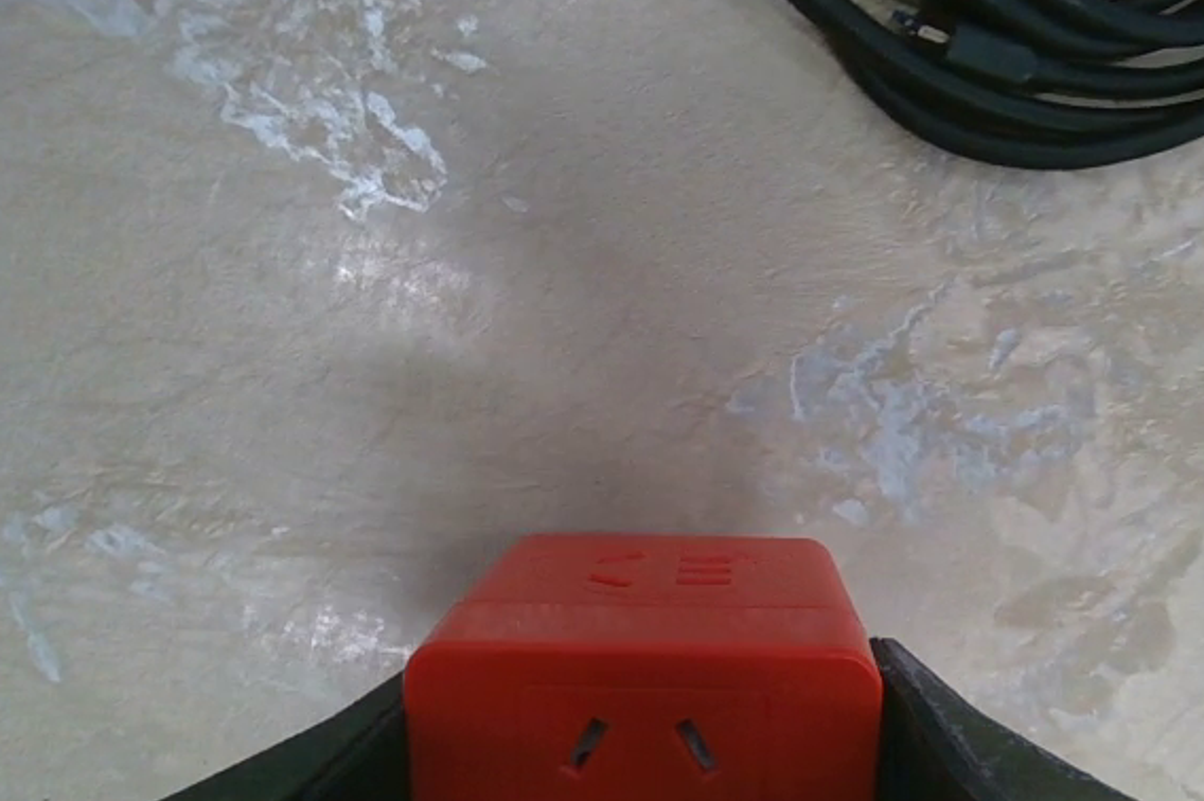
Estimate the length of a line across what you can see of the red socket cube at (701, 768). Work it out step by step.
True span ≈ 5.6 cm
Edges: (412, 768), (876, 768)
Apparent span = 876 − 412 = 464 px
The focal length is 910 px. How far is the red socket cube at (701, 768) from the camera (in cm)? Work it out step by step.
Distance from the camera = focal length × true span ÷ apparent span = 910 × 5.6 ÷ 464 = 11.0 cm
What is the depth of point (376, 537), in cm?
17.4
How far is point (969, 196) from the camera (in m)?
0.18
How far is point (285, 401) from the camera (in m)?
0.16
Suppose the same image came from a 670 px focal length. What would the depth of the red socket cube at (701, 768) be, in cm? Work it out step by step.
Distance from the camera = focal length × true span ÷ apparent span = 670 × 5.6 ÷ 464 = 8.1 cm
